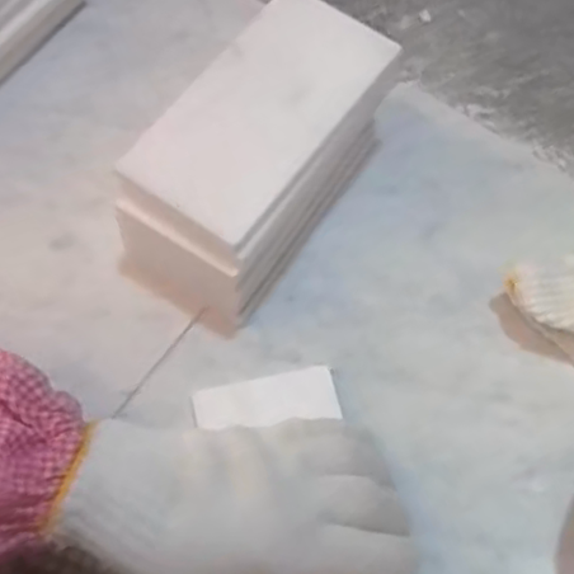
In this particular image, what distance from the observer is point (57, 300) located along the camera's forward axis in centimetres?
45.1

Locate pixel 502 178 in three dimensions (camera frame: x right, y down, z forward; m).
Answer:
(0.133, -0.066, 0.497)

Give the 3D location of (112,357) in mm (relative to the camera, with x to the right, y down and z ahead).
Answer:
(-96, 39, 440)

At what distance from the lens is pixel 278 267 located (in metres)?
0.456

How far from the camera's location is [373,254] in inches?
18.52

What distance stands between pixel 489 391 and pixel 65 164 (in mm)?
283

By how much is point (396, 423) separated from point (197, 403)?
10.7 centimetres

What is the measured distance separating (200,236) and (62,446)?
0.120 metres

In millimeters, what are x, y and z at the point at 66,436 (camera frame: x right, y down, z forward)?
(-93, 63, 335)

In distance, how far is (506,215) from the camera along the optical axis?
19.06 inches

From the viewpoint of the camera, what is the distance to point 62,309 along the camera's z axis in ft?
1.475

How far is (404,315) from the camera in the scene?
454 mm

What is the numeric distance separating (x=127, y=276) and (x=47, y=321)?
5.1 cm

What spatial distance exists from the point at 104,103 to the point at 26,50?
0.060 meters

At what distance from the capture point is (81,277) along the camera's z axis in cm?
45.6

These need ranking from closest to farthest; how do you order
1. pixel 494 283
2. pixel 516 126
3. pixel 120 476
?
pixel 120 476
pixel 494 283
pixel 516 126

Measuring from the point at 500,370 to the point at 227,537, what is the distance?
0.186 m

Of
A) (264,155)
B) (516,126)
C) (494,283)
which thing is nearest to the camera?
(264,155)

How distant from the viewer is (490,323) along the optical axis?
45.4cm

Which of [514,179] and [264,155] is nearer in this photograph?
[264,155]

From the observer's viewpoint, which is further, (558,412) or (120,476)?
(558,412)

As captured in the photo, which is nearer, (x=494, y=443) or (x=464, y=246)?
(x=494, y=443)

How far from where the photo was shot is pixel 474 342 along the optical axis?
0.448 metres
